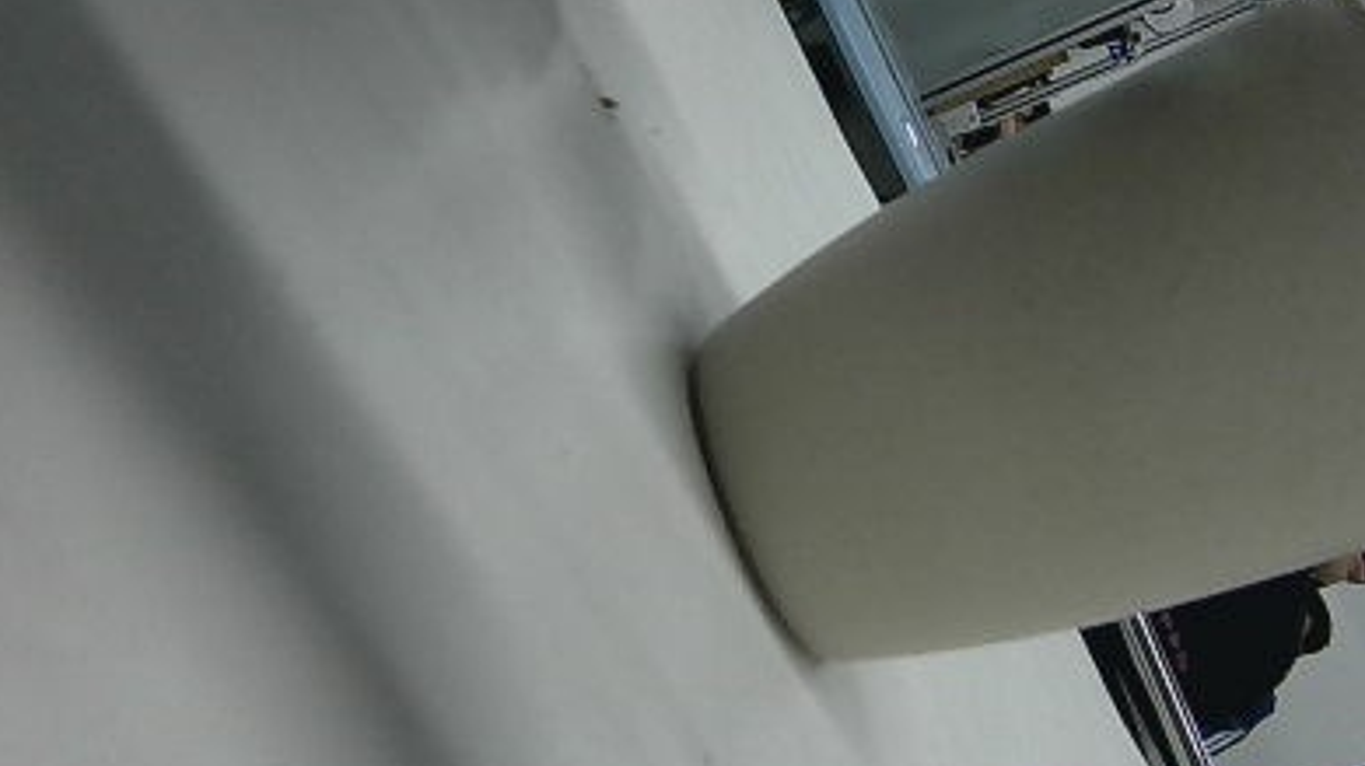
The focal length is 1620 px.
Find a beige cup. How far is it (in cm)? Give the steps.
Position in the image: (1195, 344)
Edges: (1032, 131), (1187, 596)
Span in the image = √((1187 − 1032)² + (596 − 131)²) = 490 px
Actual span ≈ 6.5 cm
Depth = focal length × actual span ÷ span in the image = 1620 × 6.5 ÷ 490 = 21.5 cm
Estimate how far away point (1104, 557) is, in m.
0.210
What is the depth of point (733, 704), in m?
0.196
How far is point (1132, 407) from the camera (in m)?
0.200
